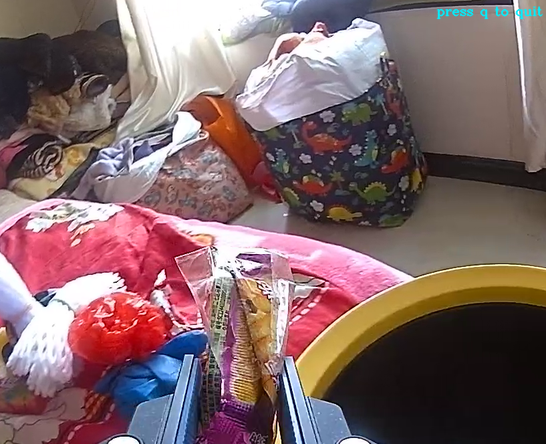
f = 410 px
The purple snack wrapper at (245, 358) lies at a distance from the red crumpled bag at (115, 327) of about 6.3 inches.
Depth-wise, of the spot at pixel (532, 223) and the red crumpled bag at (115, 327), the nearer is the red crumpled bag at (115, 327).
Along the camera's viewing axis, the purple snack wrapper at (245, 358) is 4.4 inches out.
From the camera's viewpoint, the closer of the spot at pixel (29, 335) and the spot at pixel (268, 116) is the spot at pixel (29, 335).
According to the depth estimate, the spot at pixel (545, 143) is 39.8 inches from the camera.
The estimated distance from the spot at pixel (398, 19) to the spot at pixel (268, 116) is 23.9 inches.
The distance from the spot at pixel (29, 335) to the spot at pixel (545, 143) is 50.8 inches.
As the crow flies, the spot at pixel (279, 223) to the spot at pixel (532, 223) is 35.8 inches.
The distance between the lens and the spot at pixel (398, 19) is 49.5 inches.
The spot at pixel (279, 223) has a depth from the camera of 60.6 inches.
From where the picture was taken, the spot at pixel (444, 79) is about 50.3 inches away.
